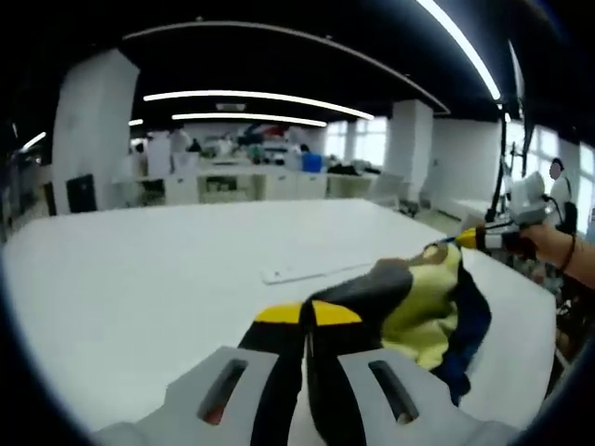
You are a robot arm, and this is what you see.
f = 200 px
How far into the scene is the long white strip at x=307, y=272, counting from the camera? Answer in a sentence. I'd estimate 1.4 feet.
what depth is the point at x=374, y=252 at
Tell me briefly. Looks like 1.7 feet.
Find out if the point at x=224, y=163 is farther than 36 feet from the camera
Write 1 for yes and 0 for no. 0
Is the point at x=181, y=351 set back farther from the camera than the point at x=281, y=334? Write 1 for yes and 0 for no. 1
